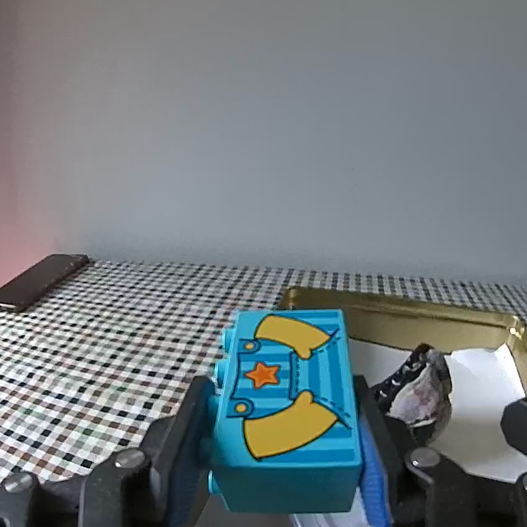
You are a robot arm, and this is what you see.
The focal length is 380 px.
Q1. For a 2 centimeters opening, is the teal toy brick located at (286,444) narrow enough? Answer yes or no.
A1. No

Q2. Now find how far the gold metal tray located at (401,323) is from the teal toy brick located at (286,444).
A2. About 22.7 centimeters apart.

Q3. Camera-to-phone range?
A3. The phone sits about 38.4 centimeters away.

